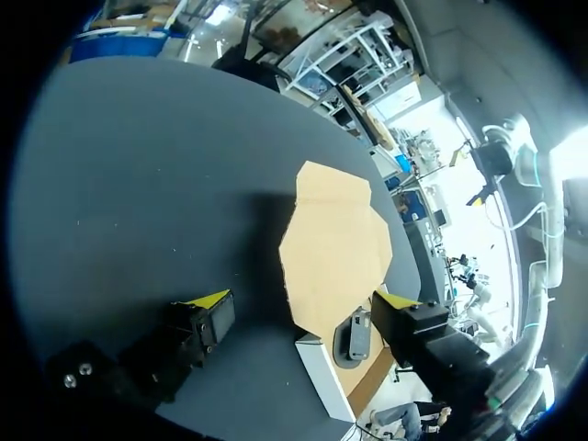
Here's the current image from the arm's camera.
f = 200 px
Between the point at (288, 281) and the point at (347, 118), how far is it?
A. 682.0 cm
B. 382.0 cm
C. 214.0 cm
B
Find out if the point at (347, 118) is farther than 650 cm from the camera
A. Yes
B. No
B
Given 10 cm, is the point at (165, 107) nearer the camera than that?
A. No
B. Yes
A
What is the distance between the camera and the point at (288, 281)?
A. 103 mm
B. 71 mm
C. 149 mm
C
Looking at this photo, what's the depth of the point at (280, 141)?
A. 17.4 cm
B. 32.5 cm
B
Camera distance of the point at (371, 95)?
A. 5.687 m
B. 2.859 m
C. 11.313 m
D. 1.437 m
B
